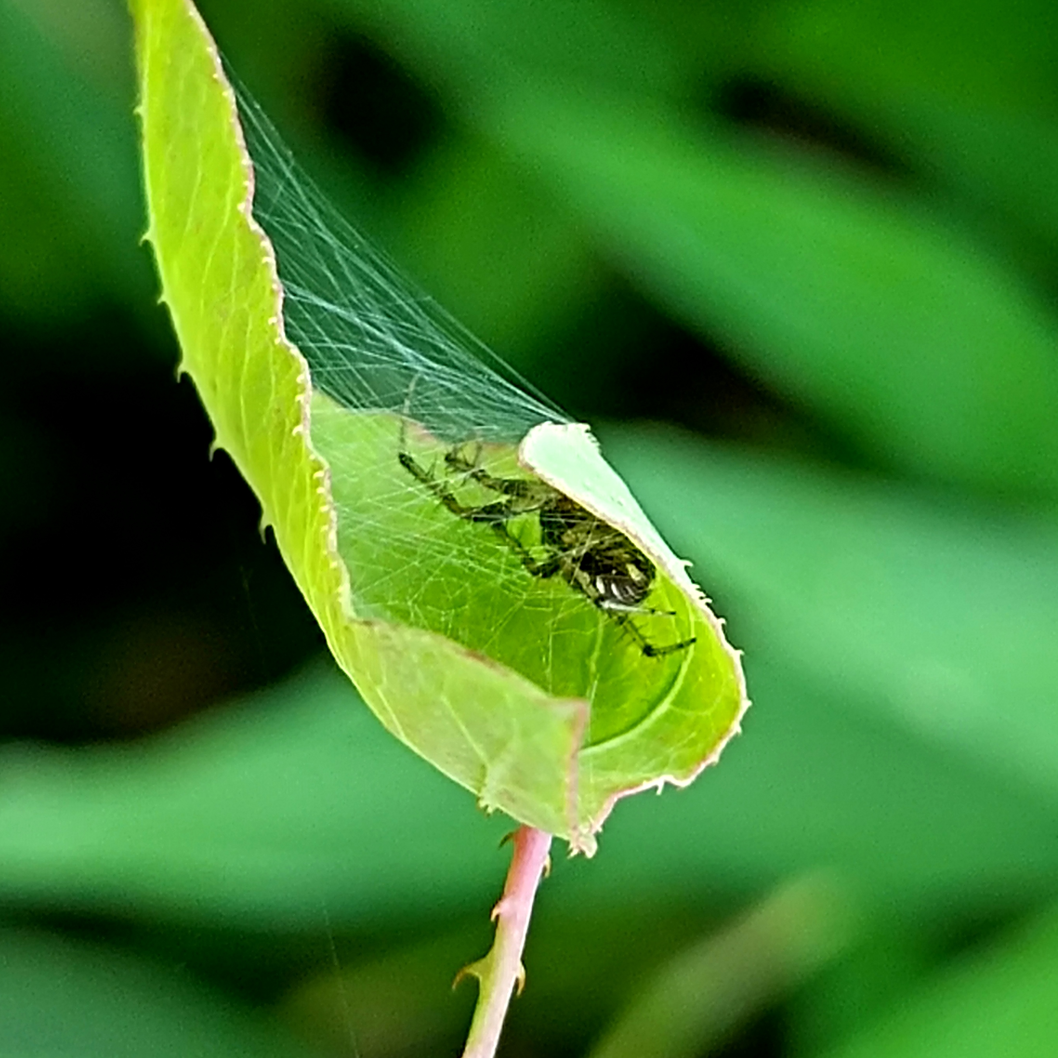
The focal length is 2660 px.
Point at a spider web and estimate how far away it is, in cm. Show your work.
Position in the image: (439, 417)
Endpoints: (237, 89), (594, 736)
Span in the image = sqrt((594 - 237)^2 + (736 - 89)^2) = 739 px
Physical span: about 3.2 cm
Distance = focal length * physical span / span in the image = 2660 * 3.2 / 739 = 11.5 cm
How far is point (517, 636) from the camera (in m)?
0.099
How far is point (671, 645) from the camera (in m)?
0.095
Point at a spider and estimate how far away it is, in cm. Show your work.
Position in the image: (559, 541)
Endpoints: (400, 438), (694, 638)
Span in the image = sqrt((694 - 400)^2 + (638 - 438)^2) = 356 px
Physical span: about 1.4 cm
Distance = focal length * physical span / span in the image = 2660 * 1.4 / 356 = 10.5 cm
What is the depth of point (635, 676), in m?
0.095
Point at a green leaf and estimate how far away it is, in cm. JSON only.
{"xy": [398, 481], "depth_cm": 10.2}
